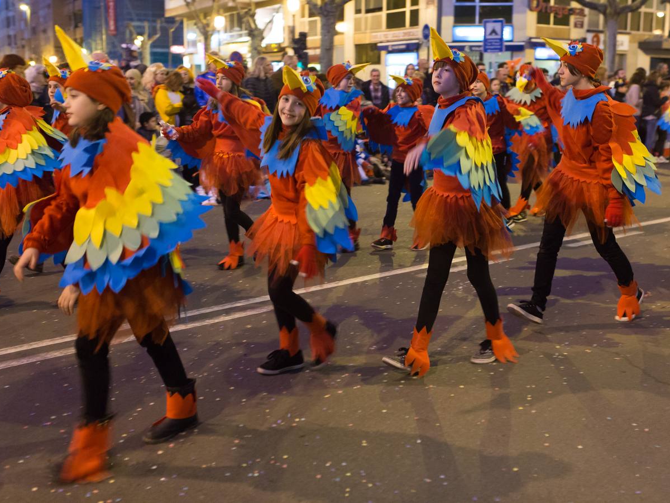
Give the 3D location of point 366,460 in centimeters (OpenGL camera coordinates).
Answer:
(15, -102, -367)

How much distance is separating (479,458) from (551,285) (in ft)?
10.9

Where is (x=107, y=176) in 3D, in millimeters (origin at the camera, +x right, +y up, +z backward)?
(-998, 328, -3369)

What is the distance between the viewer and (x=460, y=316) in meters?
5.96

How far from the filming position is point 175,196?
11.6ft

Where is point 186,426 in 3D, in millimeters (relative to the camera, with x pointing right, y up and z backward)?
(-776, -915, -3989)

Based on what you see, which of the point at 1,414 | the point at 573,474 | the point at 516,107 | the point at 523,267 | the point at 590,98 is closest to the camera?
the point at 573,474

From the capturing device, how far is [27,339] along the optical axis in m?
5.59

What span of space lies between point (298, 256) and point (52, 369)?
1914 mm

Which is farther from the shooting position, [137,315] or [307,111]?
[307,111]

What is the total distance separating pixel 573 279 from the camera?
23.0ft

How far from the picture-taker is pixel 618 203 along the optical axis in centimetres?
515

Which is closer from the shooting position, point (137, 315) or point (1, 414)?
point (137, 315)

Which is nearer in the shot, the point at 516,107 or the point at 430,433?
the point at 430,433

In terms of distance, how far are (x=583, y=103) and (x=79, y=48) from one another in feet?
10.9

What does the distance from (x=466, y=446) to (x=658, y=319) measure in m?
2.74

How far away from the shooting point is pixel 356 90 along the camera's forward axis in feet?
27.1

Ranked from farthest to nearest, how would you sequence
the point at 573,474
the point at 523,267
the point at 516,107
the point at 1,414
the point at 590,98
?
1. the point at 516,107
2. the point at 523,267
3. the point at 590,98
4. the point at 1,414
5. the point at 573,474

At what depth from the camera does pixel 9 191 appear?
6.08m

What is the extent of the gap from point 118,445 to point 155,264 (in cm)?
105

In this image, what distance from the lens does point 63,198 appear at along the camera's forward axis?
3.56 m

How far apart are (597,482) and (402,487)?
90 centimetres

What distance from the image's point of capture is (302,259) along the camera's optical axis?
4218 mm
